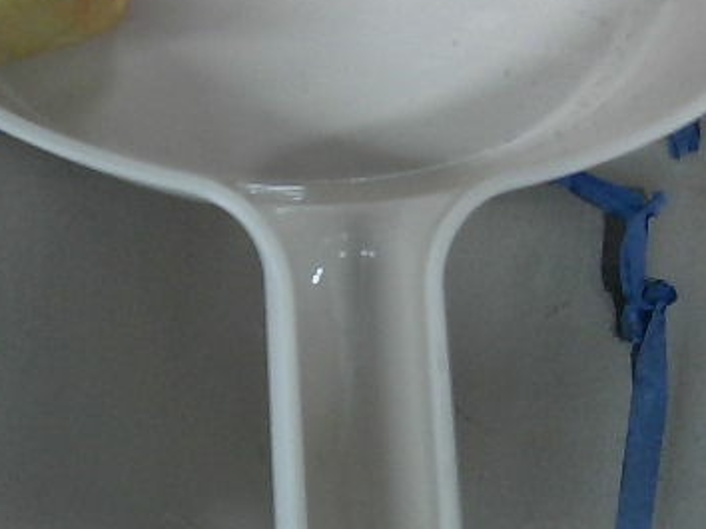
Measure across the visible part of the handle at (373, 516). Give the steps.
Actual span ≈ 3.1 cm
Endpoints: (277, 520), (456, 513)
Span in pixels = √((456 - 277)² + (520 - 513)²) = 179 px
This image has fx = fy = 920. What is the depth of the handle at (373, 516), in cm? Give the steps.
Depth = focal length × actual span / span in pixels = 920 × 3.1 / 179 = 15.9 cm
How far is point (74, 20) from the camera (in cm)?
21.4
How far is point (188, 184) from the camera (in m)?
0.167
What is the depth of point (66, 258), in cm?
24.2
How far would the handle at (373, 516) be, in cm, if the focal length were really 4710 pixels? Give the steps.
Depth = focal length × actual span / span in pixels = 4710 × 3.1 / 179 = 81.6 cm
